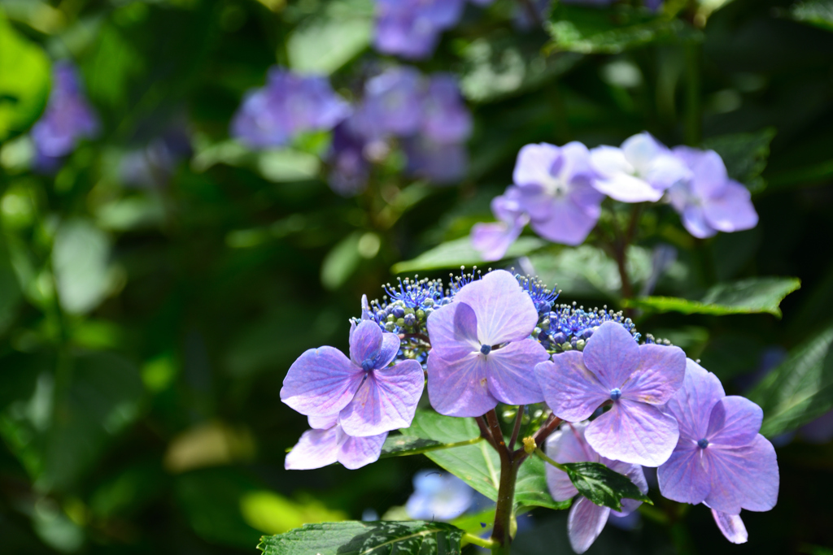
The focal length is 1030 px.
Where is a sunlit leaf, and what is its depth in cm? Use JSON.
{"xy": [726, 299], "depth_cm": 39.5}
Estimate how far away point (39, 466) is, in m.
0.526
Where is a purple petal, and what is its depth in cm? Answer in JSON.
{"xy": [633, 432], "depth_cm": 28.9}
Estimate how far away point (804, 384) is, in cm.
38.6
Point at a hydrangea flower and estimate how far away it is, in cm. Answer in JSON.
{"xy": [718, 449], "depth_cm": 29.8}
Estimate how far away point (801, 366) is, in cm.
39.2
